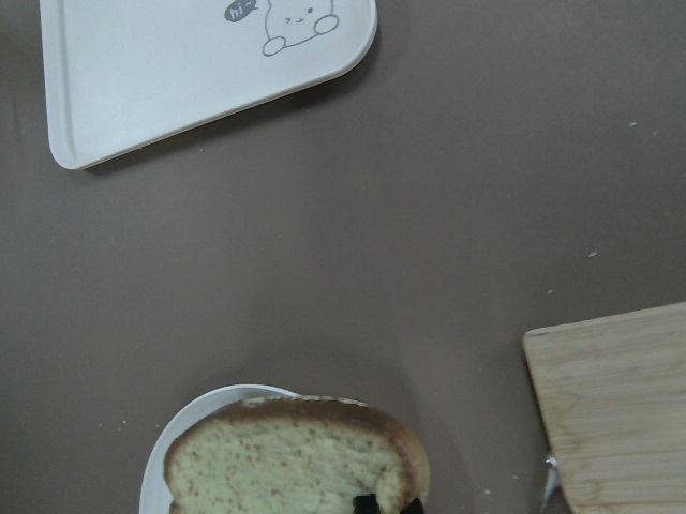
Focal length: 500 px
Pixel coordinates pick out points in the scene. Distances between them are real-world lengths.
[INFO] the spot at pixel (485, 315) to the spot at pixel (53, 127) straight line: 39.5 cm
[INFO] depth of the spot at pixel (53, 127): 43.2 cm
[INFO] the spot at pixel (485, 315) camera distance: 28.0 cm
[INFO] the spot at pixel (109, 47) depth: 41.9 cm
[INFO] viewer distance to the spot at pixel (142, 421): 38.7 cm
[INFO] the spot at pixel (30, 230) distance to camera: 45.6 cm
